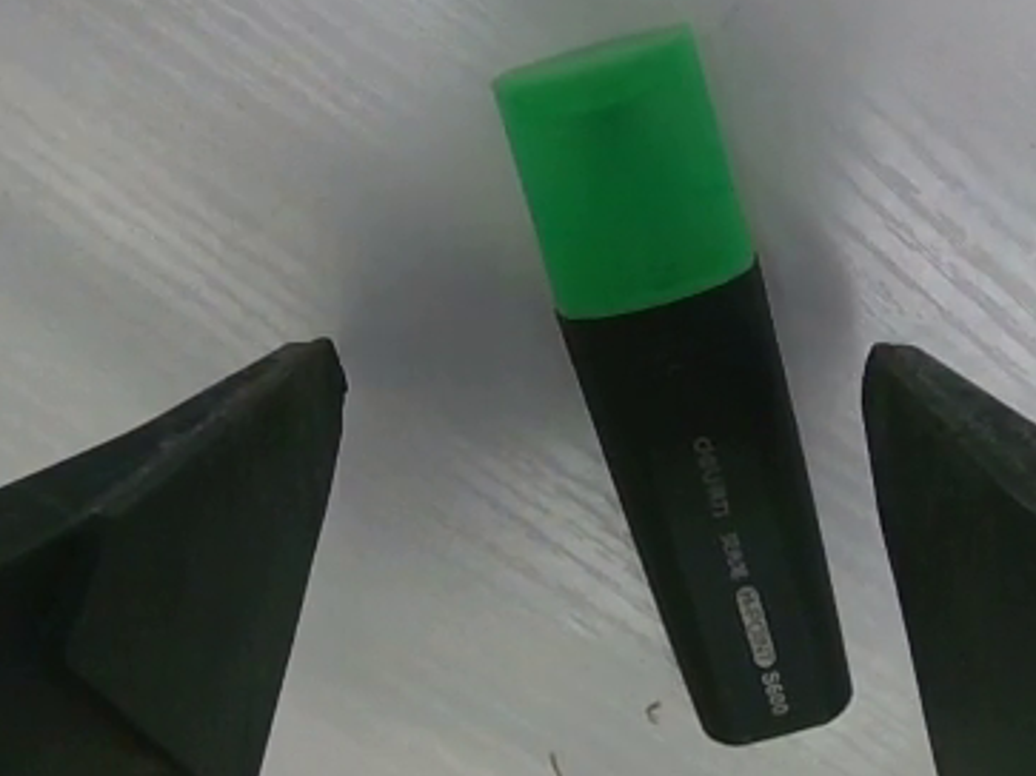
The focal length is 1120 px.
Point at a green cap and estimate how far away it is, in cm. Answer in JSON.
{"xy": [623, 175], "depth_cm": 13.7}
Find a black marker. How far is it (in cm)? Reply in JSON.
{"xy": [732, 514], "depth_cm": 15.2}
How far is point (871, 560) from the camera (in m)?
0.17
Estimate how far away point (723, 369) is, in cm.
14.6
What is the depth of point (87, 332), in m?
0.15
